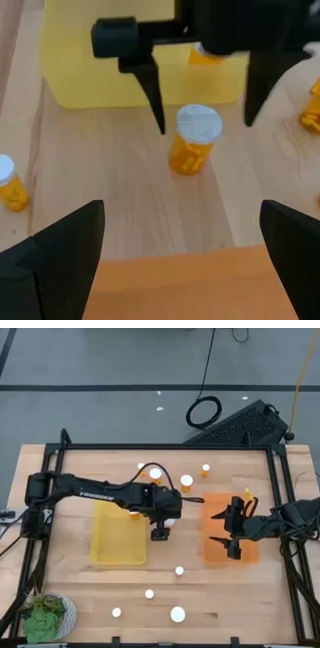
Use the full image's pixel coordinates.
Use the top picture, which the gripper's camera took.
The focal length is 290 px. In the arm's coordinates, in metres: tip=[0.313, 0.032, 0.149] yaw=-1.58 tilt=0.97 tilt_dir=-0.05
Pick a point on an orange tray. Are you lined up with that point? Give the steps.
Orange tray: pixel (179, 270)
Where the gripper would land if it went straight down: (153, 294)
Gap right in the image ~ 0.023 m
Gap up in the image ~ 0.019 m
Image right, in the arm's axes = (cos(yaw), sin(yaw)) = (cos(-1.58), sin(-1.58)) = (-0.009, -1.000)
Image up, in the arm's axes = (-sin(yaw), cos(yaw)) = (1.000, -0.009)
Move = gap right * image right + gap up * image up = 0.023 * (-0.009, -1.000) + 0.019 * (1.000, -0.009) = (0.019, -0.023) m
New position = tip + move = (0.313, 0.032) + (0.019, -0.023) = (0.332, 0.009) m
Distance to move = sqrt(0.019**2 + (-0.023)**2) = 0.030 m
Lined up (within 0.02 m)? 0.030 >= 0.02, so no
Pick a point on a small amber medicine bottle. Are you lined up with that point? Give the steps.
Small amber medicine bottle: pixel (194, 140)
Where the gripper would land if it went straight down: (153, 294)
Gap right in the image ~ 0.032 m
Gap up in the image ~ 0.115 m
Image right, in the arm's axes = (cos(yaw), sin(yaw)) = (cos(-1.58), sin(-1.58)) = (-0.009, -1.000)
Image up, in the arm's axes = (-sin(yaw), cos(yaw)) = (1.000, -0.009)
Move = gap right * image right + gap up * image up = 0.032 * (-0.009, -1.000) + 0.115 * (1.000, -0.009) = (0.115, -0.033) m
New position = tip + move = (0.313, 0.032) + (0.115, -0.033) = (0.428, -0.001) m
Distance to move = sqrt(0.115**2 + (-0.033)**2) = 0.120 m
Lined up (within 0.02 m)? 0.120 >= 0.02, so no
